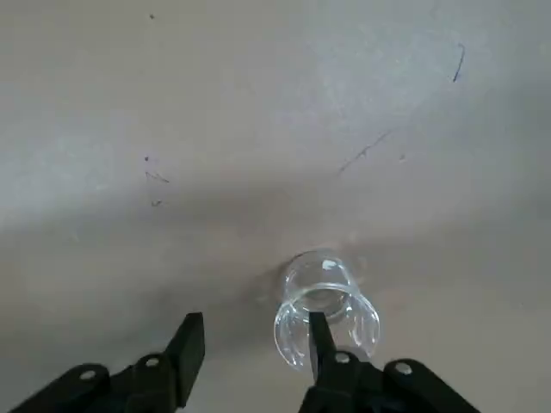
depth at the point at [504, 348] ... 0.22 m
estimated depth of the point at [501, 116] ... 0.20 m
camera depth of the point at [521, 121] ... 0.20 m
